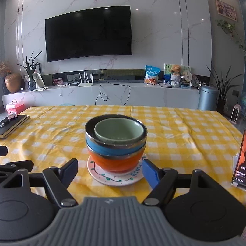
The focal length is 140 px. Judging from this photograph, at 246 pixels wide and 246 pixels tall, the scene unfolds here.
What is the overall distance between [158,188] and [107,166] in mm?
202

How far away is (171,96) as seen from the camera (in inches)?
64.93

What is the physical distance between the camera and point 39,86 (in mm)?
1817

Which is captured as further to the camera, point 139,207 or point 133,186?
point 133,186

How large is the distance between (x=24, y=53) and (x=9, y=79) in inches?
19.09

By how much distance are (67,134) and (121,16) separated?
1647mm

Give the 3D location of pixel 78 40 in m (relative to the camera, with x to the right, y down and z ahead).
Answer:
(-0.552, -1.082, 1.545)

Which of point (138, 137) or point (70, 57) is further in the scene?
point (70, 57)

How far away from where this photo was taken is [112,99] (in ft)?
5.625

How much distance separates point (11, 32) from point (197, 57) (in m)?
2.988

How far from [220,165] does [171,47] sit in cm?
173.8

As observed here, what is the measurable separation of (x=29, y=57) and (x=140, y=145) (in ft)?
7.672

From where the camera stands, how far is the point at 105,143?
9.44 inches

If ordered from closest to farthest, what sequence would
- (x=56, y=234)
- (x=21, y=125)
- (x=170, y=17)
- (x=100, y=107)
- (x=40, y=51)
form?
(x=56, y=234)
(x=21, y=125)
(x=100, y=107)
(x=170, y=17)
(x=40, y=51)

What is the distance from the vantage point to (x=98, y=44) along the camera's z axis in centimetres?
157.2

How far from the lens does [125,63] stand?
5.749 ft

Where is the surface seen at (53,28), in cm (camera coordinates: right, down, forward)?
(-90.7, -131.7, 145.3)

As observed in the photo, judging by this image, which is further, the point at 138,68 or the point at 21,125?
the point at 138,68

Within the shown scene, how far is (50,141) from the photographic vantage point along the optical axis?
0.425 m

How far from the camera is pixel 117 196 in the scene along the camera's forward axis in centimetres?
25.5

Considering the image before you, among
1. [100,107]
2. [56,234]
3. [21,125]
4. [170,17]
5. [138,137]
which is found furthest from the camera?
[170,17]

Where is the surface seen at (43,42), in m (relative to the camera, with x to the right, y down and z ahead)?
(-1.138, -1.213, 1.609)

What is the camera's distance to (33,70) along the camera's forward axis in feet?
5.549
